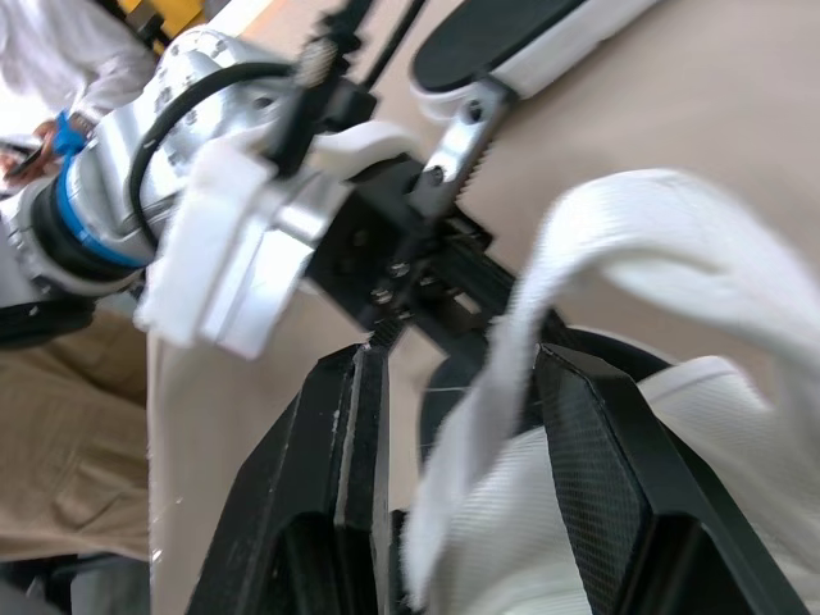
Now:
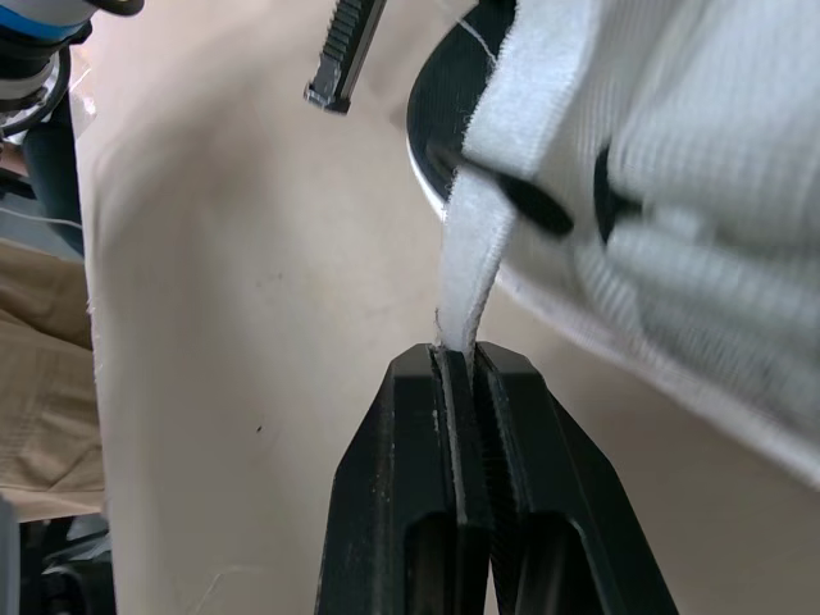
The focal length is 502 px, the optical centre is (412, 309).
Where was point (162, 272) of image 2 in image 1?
[215, 464]
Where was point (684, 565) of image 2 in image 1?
out of view
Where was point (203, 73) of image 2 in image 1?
hidden
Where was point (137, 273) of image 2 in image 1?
[195, 454]
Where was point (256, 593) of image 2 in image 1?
out of view
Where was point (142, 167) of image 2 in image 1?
hidden
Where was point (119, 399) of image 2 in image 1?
[170, 576]
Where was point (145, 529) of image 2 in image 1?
out of view
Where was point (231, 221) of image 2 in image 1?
hidden
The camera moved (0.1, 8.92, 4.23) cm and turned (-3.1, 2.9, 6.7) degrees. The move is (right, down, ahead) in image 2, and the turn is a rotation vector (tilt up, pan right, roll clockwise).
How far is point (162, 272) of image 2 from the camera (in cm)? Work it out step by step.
Same point in image 1: (215, 464)
Lens distortion: small
With the camera's turn undone = (215, 464) rotated by (3.1, -2.9, -6.7) degrees = (207, 461)
Disparity in y = 461 - 272 = 189 px
Pixels from centre = 461 - 309 = 152 px
Depth = (focal length * move down - pixels from centre * move ahead) / disparity = (502 * 8.92 - 152 * 4.23) / 189 = (4477.84 - 642.96) / 189 = 3834.88 / 189 = 20.3 cm
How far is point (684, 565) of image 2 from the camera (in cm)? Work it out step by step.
Same point in image 1: out of view, so can't triangulate
Estimated depth ≈ 7.8 cm
